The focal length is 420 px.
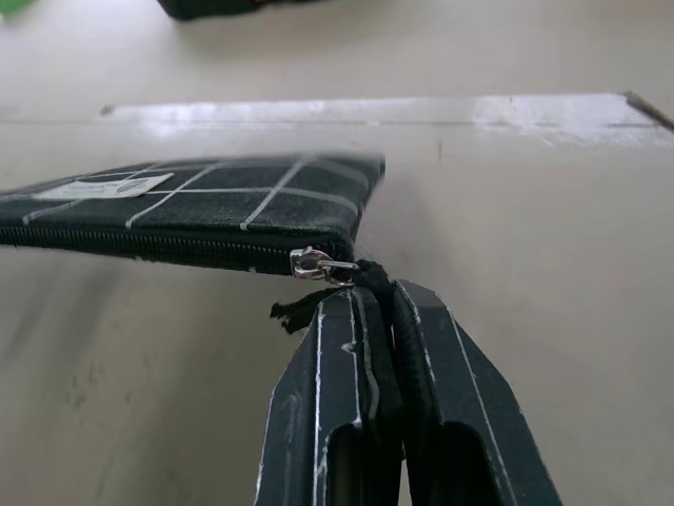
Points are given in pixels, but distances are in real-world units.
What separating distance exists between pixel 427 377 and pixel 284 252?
0.141ft

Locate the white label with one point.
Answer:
(90, 189)

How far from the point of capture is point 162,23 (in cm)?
34.9

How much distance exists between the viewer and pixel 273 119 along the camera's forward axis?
0.26m

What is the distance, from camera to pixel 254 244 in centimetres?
9.3

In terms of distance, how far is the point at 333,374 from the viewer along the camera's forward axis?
0.206ft

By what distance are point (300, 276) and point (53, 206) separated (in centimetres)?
8.8

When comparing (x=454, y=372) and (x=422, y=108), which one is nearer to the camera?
(x=454, y=372)

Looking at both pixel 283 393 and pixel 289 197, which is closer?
pixel 283 393

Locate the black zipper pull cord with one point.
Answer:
(368, 277)

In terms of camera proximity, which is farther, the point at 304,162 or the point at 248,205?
the point at 304,162

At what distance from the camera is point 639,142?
193 mm

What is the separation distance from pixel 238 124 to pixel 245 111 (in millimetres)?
12

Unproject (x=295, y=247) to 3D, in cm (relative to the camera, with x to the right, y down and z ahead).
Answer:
(-0.8, -0.1, 9.3)

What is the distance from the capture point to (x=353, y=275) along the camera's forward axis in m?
0.09

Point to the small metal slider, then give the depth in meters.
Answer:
(309,263), 0.091 meters

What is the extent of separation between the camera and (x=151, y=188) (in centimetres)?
13.6

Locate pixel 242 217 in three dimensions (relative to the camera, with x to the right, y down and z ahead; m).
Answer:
(-0.022, -0.009, 0.102)

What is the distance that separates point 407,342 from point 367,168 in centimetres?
9.9

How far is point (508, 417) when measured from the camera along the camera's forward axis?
0.192 ft
